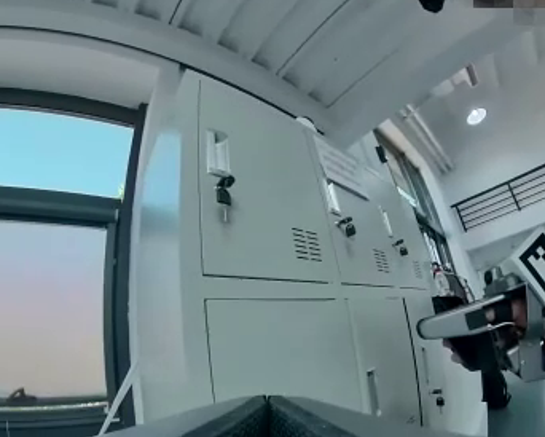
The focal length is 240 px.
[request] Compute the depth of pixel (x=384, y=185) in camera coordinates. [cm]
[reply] It's about 92.7 cm away.
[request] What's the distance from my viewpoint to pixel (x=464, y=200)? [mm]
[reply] About 5850 mm from the camera.
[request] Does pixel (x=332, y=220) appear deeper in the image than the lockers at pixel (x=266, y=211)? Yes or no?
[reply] yes
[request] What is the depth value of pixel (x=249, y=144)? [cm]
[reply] Maybe 48.6 cm.
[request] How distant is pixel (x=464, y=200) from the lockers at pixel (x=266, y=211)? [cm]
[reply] Roughly 762.1 cm.
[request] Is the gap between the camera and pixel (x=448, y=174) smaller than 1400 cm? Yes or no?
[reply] yes
